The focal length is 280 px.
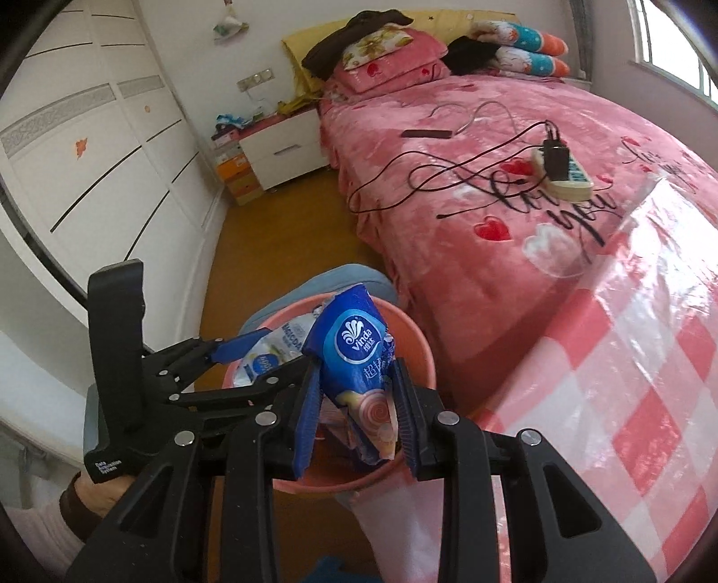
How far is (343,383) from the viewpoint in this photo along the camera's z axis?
111 millimetres

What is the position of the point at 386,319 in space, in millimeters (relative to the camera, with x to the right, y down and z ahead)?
(25, 24, 289)

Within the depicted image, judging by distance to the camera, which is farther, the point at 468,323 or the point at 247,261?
the point at 247,261

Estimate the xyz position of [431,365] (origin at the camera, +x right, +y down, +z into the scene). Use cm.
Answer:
(6.0, 6.0, 23.2)

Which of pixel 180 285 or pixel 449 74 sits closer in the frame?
pixel 180 285

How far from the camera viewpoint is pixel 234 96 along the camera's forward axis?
1366 mm

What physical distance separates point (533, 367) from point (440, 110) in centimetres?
97.9

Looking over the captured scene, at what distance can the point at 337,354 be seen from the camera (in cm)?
11.3

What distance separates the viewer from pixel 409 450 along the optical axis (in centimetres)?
7.2

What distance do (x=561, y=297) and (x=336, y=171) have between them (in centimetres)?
163.2

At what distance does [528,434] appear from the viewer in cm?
6.4

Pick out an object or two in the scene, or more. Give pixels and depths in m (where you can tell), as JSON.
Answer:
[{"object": "bin", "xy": [420, 354], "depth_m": 0.248}, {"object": "crumpled blue Vinda tissue wrapper", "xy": [354, 346], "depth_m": 0.114}, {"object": "wardrobe", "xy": [89, 157]}, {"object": "checkered plastic-covered sheet", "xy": [628, 359]}]

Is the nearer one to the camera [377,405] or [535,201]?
[377,405]

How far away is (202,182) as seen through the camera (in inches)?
58.55

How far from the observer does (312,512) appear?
1.915 ft

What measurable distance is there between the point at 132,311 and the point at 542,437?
15.9 centimetres

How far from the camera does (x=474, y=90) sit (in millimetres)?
943

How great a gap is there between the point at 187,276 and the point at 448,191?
3.918ft
